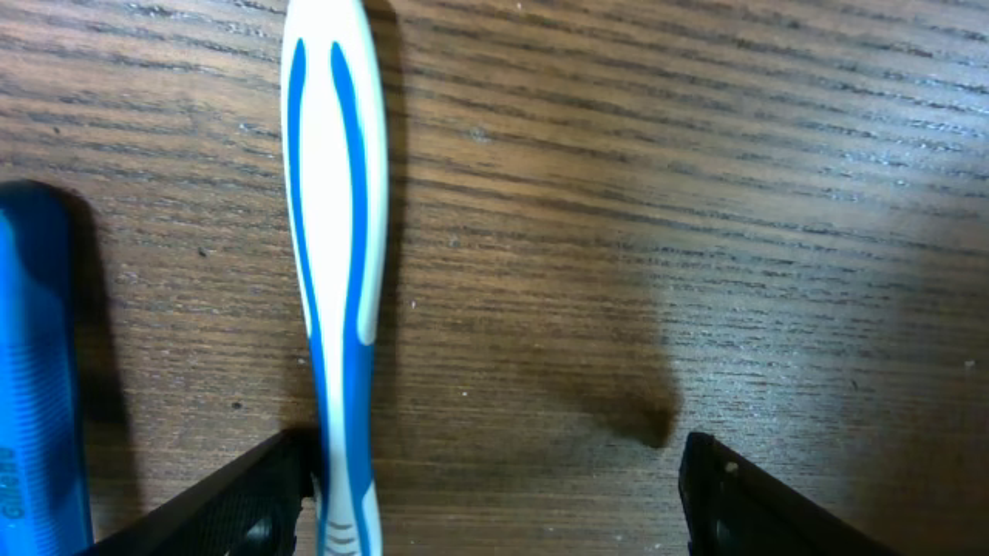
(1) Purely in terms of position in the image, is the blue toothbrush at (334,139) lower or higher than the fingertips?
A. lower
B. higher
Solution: B
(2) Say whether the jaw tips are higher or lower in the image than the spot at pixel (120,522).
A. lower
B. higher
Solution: B
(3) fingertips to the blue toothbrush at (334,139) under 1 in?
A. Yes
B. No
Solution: B
